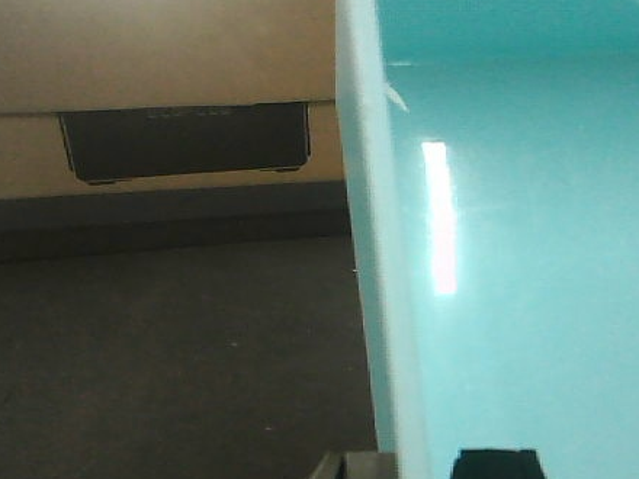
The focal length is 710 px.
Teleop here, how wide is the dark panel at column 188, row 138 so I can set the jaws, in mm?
69 mm.
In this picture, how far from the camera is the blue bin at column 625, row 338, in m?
0.205 m.
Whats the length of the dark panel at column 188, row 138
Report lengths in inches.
9.6 in.
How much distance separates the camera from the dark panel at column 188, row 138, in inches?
29.6 in.
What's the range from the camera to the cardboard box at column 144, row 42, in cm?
69.5 cm.
